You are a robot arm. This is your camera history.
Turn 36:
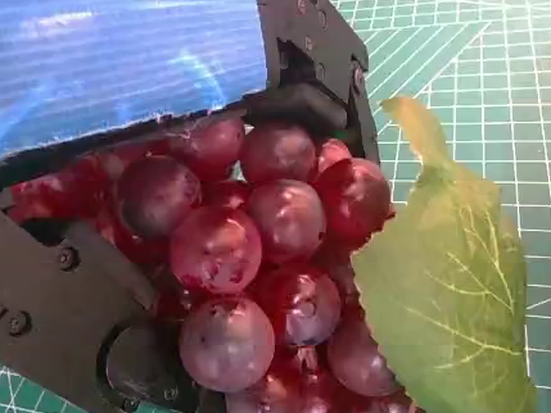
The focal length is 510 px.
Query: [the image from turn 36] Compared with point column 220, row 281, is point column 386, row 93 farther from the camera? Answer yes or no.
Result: yes
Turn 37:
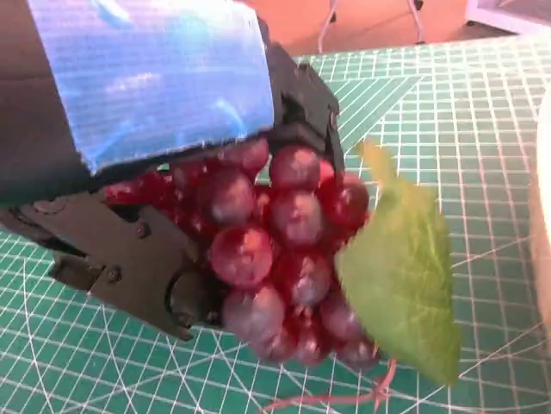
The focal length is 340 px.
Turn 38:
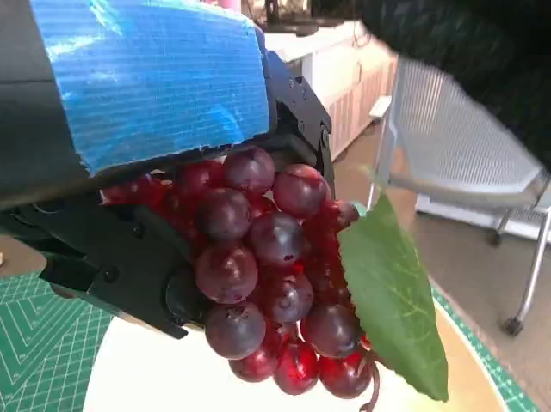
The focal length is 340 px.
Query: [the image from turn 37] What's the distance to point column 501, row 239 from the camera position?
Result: roughly 15.0 cm
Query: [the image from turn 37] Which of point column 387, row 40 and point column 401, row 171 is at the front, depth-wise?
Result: point column 401, row 171
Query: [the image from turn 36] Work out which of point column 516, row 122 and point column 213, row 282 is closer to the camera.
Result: point column 213, row 282
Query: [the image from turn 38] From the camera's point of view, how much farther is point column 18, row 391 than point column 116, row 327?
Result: roughly 4.8 cm
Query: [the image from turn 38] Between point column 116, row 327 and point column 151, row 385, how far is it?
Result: roughly 4.8 cm
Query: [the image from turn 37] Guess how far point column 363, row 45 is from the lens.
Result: roughly 239.6 cm
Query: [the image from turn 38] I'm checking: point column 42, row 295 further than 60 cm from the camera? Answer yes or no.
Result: no
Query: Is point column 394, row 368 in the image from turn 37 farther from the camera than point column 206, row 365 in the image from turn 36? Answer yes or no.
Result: yes
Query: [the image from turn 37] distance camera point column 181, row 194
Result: roughly 10.3 cm
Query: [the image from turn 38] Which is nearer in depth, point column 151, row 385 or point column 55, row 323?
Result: point column 151, row 385
